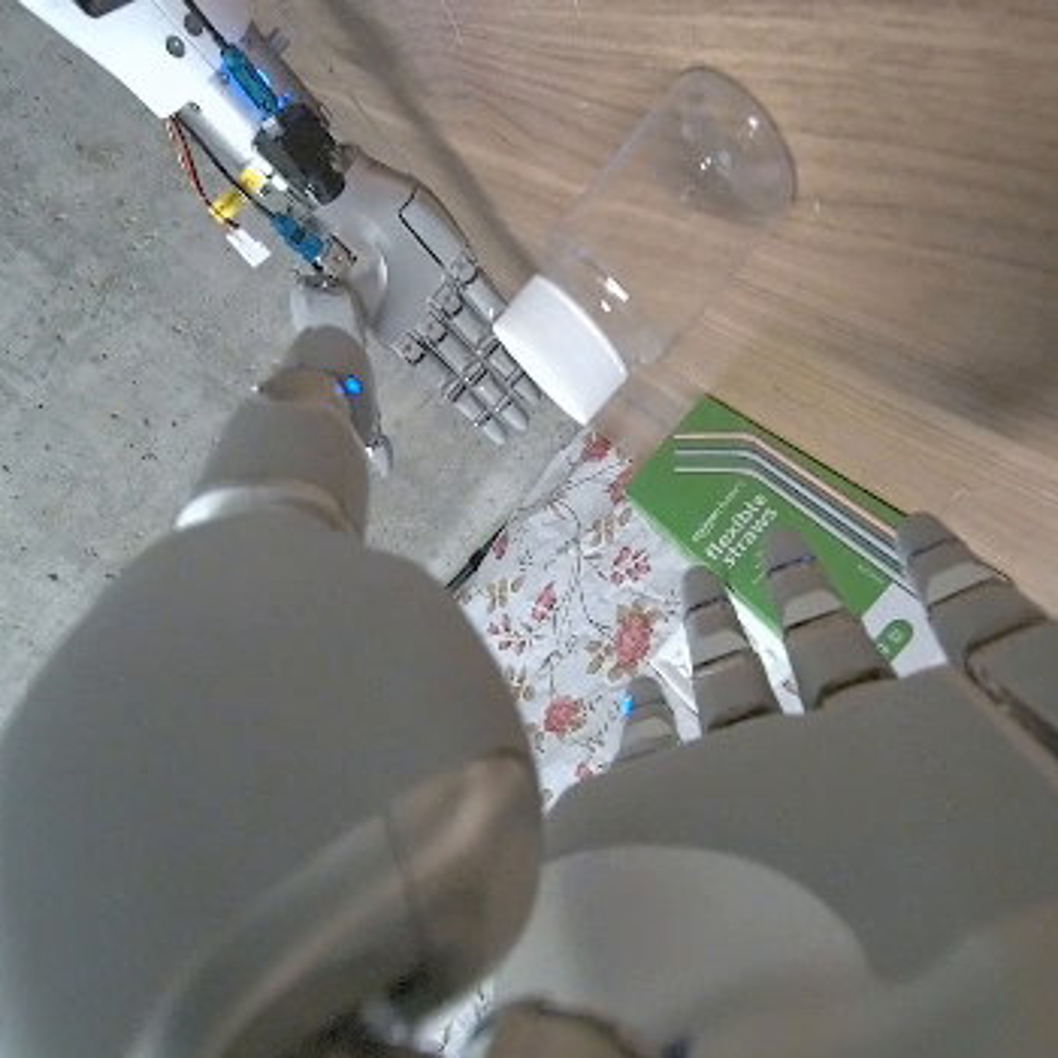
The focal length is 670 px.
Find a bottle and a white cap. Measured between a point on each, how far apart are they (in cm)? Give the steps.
Bottle: pixel (663, 225), depth: about 17.6 cm
White cap: pixel (551, 334), depth: about 17.9 cm
Offset in the image plane: about 3.9 cm
Depth offset = 17.9 - 17.6 = 0.3 cm
Total distance = sqrt(offset in the image plane^2 + depth offset^2) = sqrt(3.9^2 + 0.3^2) = 3.9 cm
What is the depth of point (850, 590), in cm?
30.6
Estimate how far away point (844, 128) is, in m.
0.157
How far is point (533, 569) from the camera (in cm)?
95.5
